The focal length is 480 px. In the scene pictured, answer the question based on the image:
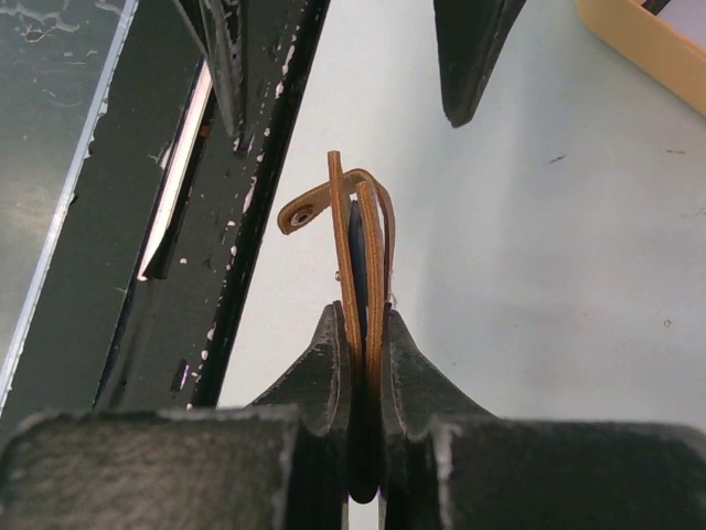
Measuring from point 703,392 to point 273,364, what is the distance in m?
0.25

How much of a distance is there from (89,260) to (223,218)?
9.0cm

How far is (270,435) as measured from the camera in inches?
1.28

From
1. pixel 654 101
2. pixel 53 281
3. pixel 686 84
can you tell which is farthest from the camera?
pixel 53 281

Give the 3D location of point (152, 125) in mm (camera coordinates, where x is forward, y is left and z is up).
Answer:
(320, 133, 93)

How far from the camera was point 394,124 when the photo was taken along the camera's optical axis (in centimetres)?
30.6

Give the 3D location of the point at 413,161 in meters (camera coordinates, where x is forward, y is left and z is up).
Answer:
(0.301, -0.038, 0.065)

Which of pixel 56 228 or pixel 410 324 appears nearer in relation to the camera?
pixel 410 324

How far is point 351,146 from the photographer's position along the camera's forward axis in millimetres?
307

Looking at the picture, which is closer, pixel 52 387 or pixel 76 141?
pixel 52 387

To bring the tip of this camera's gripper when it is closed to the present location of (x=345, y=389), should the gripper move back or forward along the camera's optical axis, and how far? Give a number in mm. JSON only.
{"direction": "back", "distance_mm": 62}

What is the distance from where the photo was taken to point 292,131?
12.53 inches

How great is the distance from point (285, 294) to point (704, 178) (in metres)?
0.26

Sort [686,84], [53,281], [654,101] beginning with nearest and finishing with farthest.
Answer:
[686,84]
[654,101]
[53,281]

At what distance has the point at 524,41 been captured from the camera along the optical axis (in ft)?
1.00

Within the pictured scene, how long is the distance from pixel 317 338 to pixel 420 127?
22.1 centimetres

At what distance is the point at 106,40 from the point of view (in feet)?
1.10

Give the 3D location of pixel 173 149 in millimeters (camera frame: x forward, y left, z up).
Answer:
(318, 118, 76)

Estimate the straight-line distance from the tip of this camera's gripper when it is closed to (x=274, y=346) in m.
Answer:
0.16

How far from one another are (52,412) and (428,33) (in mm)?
340

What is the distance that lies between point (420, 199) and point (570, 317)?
0.374 feet

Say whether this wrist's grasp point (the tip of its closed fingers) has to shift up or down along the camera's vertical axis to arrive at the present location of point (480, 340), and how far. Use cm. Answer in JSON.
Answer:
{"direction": "down", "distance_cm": 2.8}

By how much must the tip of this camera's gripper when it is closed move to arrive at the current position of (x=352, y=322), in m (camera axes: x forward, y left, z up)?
(-0.040, 0.004, 0.004)

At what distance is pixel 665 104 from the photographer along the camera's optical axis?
11.26 inches

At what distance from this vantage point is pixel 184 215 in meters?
0.32

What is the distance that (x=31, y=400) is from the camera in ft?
0.99

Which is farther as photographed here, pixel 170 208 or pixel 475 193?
pixel 170 208
